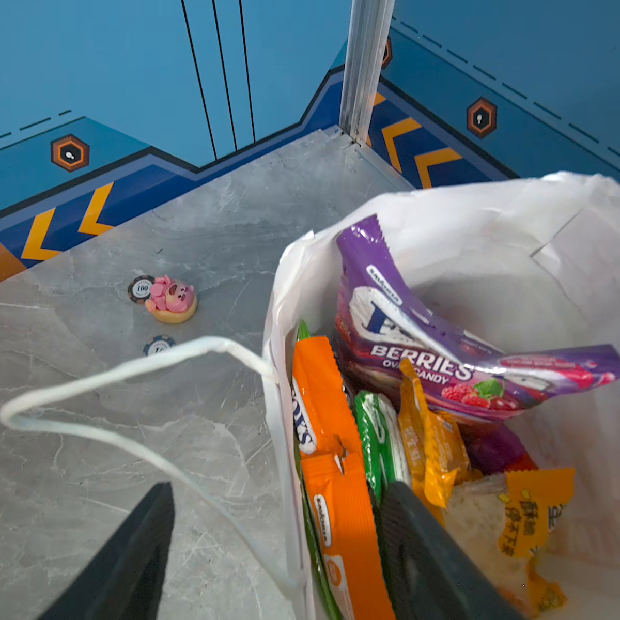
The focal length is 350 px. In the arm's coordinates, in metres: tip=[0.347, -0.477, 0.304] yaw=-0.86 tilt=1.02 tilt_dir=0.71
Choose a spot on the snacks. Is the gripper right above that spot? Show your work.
Snacks: pixel (327, 430)
Spot straight below the gripper: (276, 513)
Offset right in the image ≈ 0.025 m
Offset up in the image ≈ 0.032 m
Image right, in the arm's axes = (cos(yaw), sin(yaw)) = (cos(-0.86), sin(-0.86)) = (0.652, -0.758)
Image up, in the arm's axes = (-sin(yaw), cos(yaw)) = (0.758, 0.652)
Move = offset right × image right + offset up × image up = 0.025 × (0.652, -0.758) + 0.032 × (0.758, 0.652) = (0.041, 0.002) m
New position = tip + move = (0.347, -0.477) + (0.041, 0.002) = (0.388, -0.475) m
Distance to move = √(0.041² + 0.002²) = 0.041 m
Lined up (within 0.02 m)? 0.041 ≥ 0.02, so no
